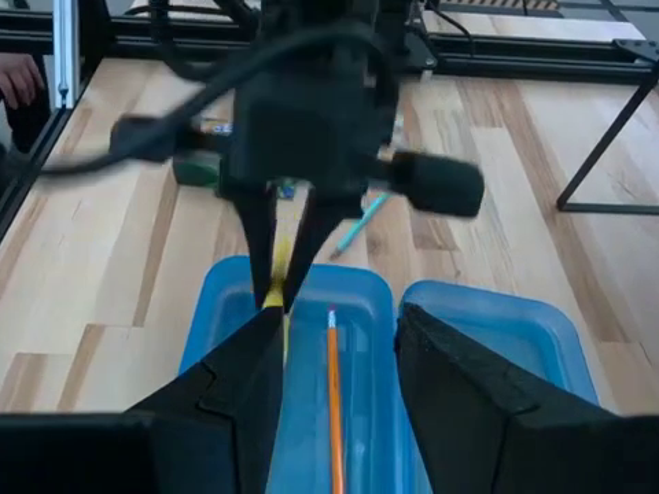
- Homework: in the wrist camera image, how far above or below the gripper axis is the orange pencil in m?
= 0.149 down
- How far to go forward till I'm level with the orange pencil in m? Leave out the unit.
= 0.161
